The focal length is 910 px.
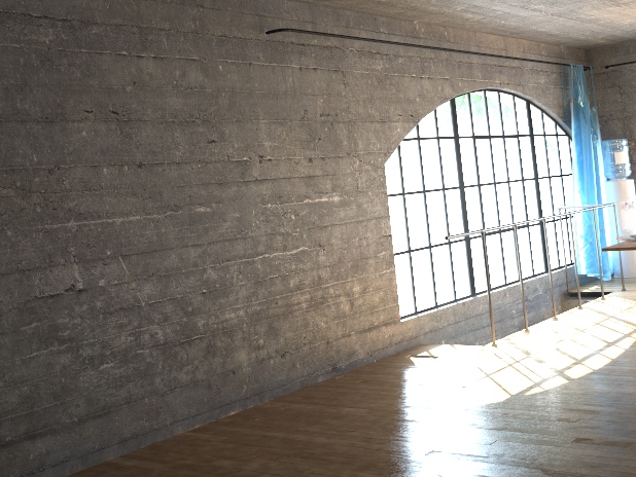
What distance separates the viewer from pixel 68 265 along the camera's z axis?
4.46 meters

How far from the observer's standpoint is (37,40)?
435 centimetres

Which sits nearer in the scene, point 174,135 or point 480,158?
point 174,135

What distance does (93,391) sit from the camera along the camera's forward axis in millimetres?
4561

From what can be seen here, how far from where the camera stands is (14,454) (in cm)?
420

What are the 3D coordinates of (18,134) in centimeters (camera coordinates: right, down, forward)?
(-143, -49, 425)

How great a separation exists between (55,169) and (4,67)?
55cm

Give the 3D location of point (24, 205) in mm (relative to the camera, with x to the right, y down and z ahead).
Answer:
(-1391, -158, 4268)

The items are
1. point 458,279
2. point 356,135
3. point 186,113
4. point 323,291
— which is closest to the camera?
point 186,113

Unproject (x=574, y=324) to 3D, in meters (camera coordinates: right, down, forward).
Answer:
(2.00, 0.66, 7.25)

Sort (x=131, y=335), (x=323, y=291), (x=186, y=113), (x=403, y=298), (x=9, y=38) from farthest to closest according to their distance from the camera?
(x=403, y=298) → (x=323, y=291) → (x=186, y=113) → (x=131, y=335) → (x=9, y=38)

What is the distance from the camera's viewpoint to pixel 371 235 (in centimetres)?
656

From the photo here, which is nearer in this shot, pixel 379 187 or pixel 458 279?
pixel 379 187

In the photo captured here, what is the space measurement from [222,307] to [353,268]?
4.38 feet

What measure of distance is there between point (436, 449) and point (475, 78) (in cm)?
449

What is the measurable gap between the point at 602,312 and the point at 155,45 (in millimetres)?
4580

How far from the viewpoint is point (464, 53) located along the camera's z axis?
25.8 feet

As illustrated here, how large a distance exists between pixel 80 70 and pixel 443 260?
28.4 m

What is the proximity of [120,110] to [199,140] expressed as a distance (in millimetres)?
591

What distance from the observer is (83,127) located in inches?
180

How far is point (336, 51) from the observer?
249 inches

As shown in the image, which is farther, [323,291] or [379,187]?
[379,187]

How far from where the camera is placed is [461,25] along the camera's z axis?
7.62 meters
